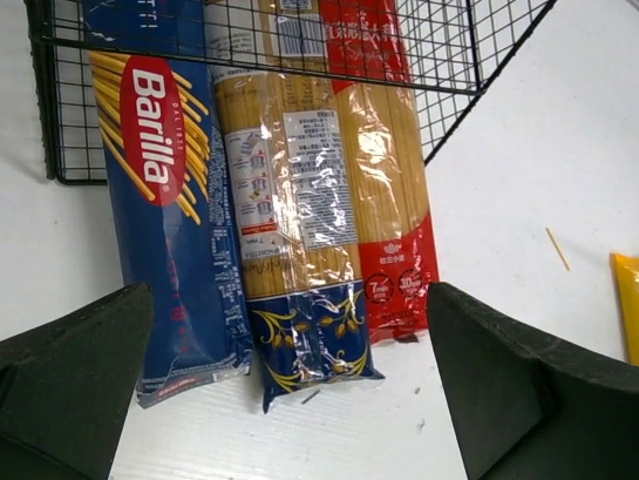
How far from point (171, 261) is point (178, 25)? Use metres. Leave out the unit. -> 0.128
Tell me which of point (544, 353) and point (140, 277) is more distant from the lens. -> point (140, 277)
What's the camera's distance to point (171, 261)? Use metres. Leave out the unit. -> 0.227
Let me know the depth of point (101, 435). Use metres. Leave out the unit. -> 0.112
What depth would a depth sensor at the camera report for point (543, 338)? Use metres. Leave out the unit. -> 0.096
